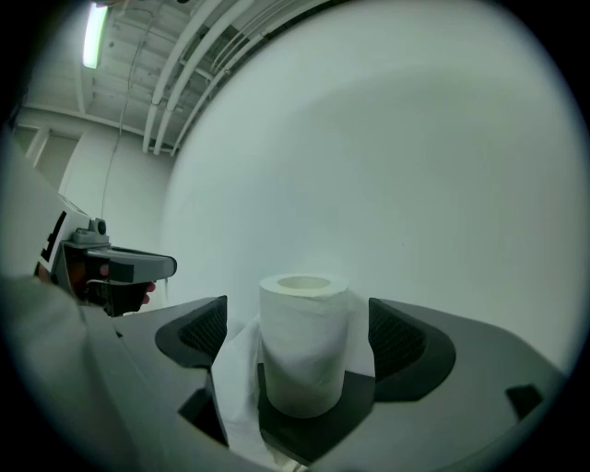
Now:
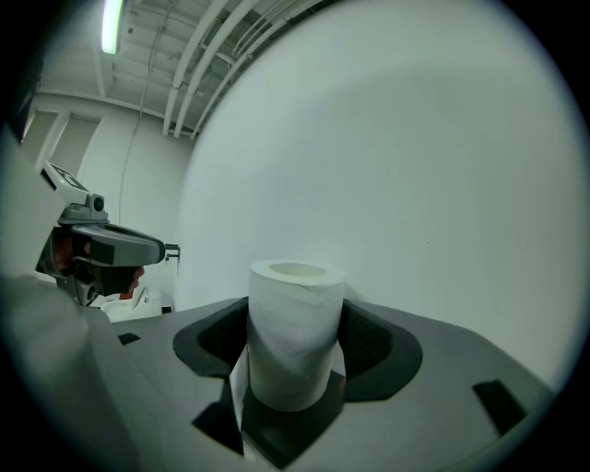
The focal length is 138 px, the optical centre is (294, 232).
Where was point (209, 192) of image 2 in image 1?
[195, 208]
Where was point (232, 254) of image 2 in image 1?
[225, 268]
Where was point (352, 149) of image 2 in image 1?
[332, 165]
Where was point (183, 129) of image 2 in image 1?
[163, 146]
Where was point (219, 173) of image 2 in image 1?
[205, 189]
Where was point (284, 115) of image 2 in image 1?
[267, 132]
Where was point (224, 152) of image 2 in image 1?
[208, 167]
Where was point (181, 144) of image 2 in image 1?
[160, 161]
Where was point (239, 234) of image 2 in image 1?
[231, 248]
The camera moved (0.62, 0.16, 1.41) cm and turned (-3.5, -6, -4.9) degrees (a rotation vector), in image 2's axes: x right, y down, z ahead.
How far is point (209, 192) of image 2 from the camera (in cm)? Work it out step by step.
In image 1: (195, 208)
Lens distortion: too large to triangulate
Estimated depth ≈ 39.8 cm
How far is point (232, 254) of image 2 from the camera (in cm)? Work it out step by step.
In image 1: (225, 268)
Lens distortion: small
Without the rotation = (225, 268) rotated by (3.5, 6, 4.9) degrees = (241, 253)
Shift in x = 241 - 232 = 9 px, too small to triangulate
Estimated depth ≈ 23.5 cm
